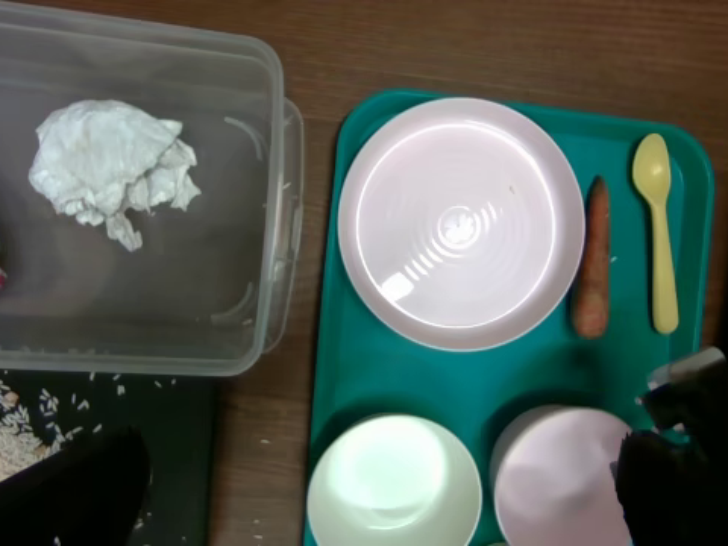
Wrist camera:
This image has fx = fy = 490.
20 cm: is the surface at column 390, row 211 farther than that from the camera? -> Yep.
16 cm: is the surface at column 552, row 264 farther than that from the camera? -> Yep.
20 cm: is the surface at column 560, row 422 farther than that from the camera? -> Yep.
30 cm: is the surface at column 419, row 166 farther than that from the camera? -> Yep.
40 cm: is the surface at column 713, row 404 farther than that from the camera? -> Nope.
60 cm: is the surface at column 59, row 281 farther than that from the camera? -> Nope.
From where this photo was taken, how far away is the surface at column 305, row 419, in centimetres? Digits only. -> 37.7
Kindly provide the distance between the surface at column 713, row 404 and the surface at column 390, row 211. (in centimetres) Digits only. -> 23.4
